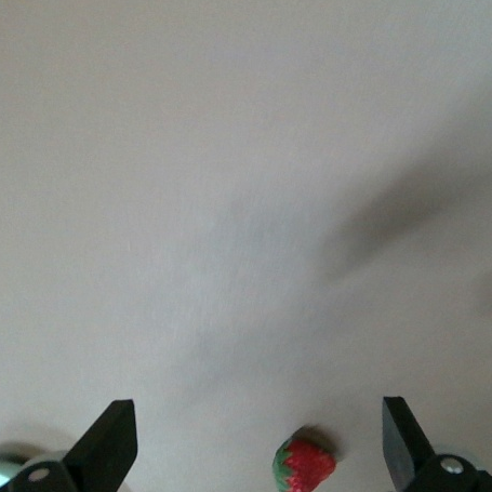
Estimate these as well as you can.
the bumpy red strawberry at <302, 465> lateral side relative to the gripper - right
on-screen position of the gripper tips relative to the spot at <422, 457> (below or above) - above
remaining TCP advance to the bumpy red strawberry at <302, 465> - 7.3 centimetres
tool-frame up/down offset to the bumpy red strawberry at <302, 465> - 7.5 centimetres down
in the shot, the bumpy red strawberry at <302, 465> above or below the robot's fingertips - below
